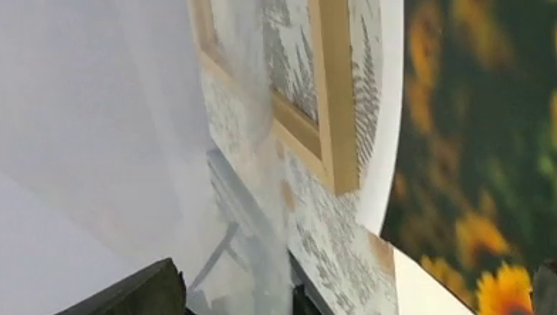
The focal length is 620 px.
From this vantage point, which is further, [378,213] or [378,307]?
[378,307]

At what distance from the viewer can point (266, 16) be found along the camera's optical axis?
43.6 cm

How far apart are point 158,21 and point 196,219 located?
0.276 meters

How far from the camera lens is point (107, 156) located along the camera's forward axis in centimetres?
80.9

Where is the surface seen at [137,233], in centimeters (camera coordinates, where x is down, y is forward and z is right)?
(10.4, 86.3, -18.9)

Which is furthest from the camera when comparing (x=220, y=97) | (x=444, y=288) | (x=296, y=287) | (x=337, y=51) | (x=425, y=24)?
(x=220, y=97)

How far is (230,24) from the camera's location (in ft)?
1.765

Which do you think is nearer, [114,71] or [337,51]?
[337,51]

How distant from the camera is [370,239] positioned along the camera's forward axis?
348 mm

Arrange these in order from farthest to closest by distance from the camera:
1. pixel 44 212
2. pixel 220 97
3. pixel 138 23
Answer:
pixel 44 212, pixel 138 23, pixel 220 97

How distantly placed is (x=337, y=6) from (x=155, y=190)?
59.0 centimetres

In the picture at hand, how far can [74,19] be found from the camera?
737 mm

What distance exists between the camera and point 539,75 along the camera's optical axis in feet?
0.582

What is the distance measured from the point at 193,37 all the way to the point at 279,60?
0.300m

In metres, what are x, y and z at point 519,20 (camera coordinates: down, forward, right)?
(-0.042, 0.181, 0.073)

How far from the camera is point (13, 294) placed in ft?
2.755

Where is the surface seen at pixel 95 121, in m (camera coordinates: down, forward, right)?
(-0.043, 0.788, -0.219)

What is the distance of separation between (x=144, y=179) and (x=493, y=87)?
0.684 meters

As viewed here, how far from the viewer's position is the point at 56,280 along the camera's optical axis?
85.0 cm

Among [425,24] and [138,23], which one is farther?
[138,23]

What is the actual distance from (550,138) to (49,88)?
67.8 centimetres

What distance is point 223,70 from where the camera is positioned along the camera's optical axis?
608 mm

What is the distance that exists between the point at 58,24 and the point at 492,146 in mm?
630
